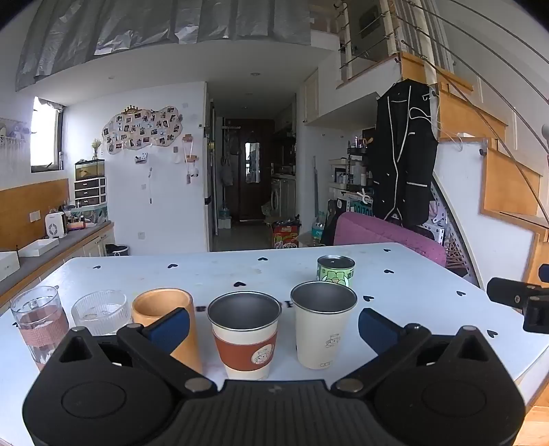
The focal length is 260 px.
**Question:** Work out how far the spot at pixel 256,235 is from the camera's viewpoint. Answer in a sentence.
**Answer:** The camera sees the spot at pixel 256,235 at a depth of 391.2cm.

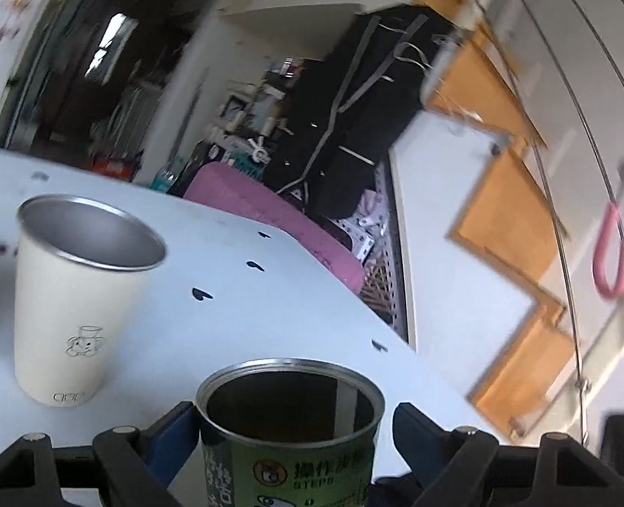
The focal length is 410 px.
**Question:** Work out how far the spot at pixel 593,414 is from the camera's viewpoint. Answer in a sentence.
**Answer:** The camera sees the spot at pixel 593,414 at a depth of 92.3cm.

